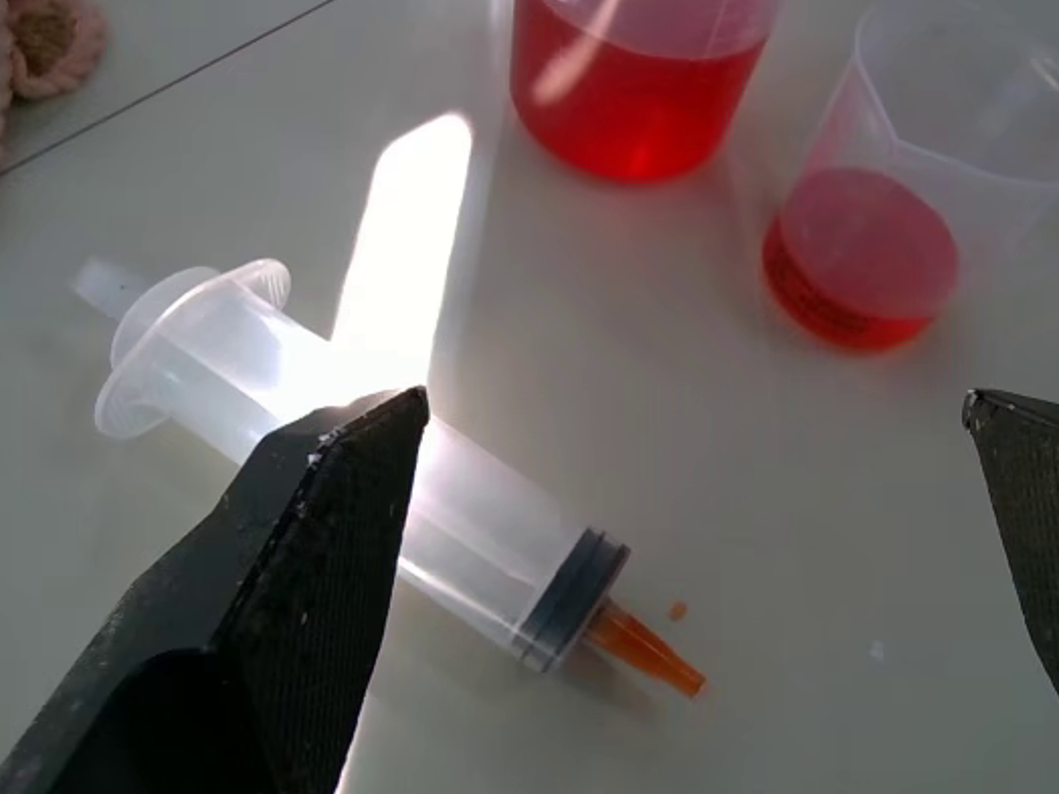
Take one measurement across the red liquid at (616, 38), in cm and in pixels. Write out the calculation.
True span ~ 8.3 cm
Endpoints: (513, 21), (754, 61)
Apparent span = sqrt((754 - 513)**2 + (61 - 21)**2) = 244 px
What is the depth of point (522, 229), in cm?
28.3
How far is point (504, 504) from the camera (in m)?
0.194
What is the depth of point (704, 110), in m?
0.273
